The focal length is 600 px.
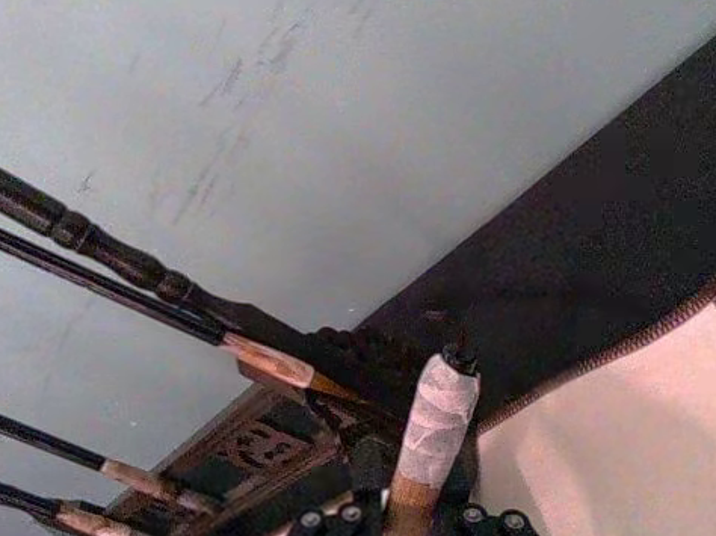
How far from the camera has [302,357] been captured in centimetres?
23.8

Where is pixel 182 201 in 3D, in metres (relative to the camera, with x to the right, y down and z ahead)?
(-0.117, -0.044, 0.402)

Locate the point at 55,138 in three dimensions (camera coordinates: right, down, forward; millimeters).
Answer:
(-188, -81, 376)

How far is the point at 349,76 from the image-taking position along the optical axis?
0.331 meters

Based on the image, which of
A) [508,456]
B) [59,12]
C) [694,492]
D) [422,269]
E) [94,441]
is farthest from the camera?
[94,441]

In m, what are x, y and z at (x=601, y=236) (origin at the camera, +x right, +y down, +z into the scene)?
(0.119, -0.015, 0.285)

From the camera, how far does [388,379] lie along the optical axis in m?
0.267

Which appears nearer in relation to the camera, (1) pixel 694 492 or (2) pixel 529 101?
(1) pixel 694 492

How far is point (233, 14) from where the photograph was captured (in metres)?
0.313

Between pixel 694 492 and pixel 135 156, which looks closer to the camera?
pixel 694 492

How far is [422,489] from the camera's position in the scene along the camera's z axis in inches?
5.54

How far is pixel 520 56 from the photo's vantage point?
0.314 metres

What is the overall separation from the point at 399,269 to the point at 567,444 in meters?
0.208

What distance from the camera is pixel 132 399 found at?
57.8 cm

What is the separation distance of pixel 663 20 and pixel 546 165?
98mm

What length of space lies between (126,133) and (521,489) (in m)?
0.301

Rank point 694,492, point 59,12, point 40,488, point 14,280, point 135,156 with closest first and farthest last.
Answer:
point 694,492 → point 59,12 → point 135,156 → point 14,280 → point 40,488

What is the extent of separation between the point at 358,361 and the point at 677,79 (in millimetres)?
215

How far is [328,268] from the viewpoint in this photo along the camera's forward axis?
433mm

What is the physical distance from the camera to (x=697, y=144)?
262 millimetres

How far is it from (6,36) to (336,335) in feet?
0.824

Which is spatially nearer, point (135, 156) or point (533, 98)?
point (533, 98)

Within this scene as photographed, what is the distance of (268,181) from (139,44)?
0.107 meters
